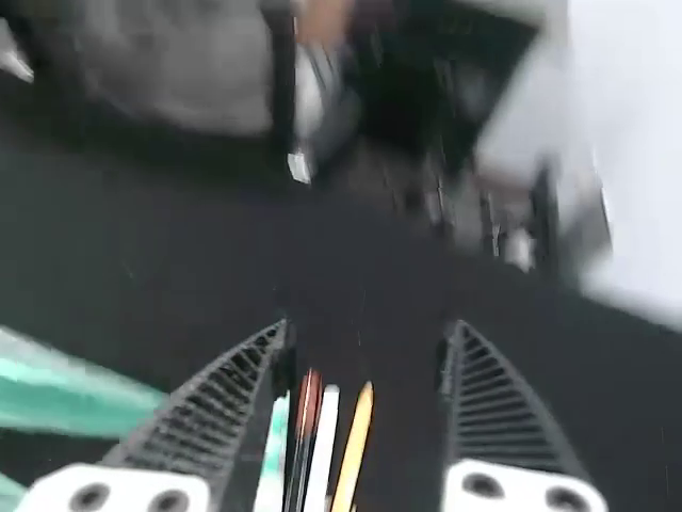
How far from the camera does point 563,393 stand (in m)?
0.374

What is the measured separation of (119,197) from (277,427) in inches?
9.55

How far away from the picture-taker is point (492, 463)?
8.0 centimetres

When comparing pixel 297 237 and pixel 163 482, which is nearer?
pixel 163 482

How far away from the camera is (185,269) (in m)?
0.386

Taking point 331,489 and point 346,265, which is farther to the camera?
point 346,265

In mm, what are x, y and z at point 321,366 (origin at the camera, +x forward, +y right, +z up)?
(354, -10, -86)

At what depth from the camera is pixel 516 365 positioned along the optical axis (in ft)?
1.254

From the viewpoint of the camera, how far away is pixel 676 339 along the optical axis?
1.391ft

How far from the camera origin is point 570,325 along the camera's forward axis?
415mm

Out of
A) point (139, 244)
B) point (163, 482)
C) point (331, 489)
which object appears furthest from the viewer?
point (139, 244)

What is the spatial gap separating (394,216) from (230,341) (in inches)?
7.80

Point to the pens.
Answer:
(320, 427)

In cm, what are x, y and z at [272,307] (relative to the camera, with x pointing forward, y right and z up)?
(37.7, -4.9, -4.6)

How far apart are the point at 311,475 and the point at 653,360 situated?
0.303 meters

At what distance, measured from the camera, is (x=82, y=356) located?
0.329 metres

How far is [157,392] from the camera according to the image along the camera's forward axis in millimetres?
323

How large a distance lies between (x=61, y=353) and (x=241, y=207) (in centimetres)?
18.4
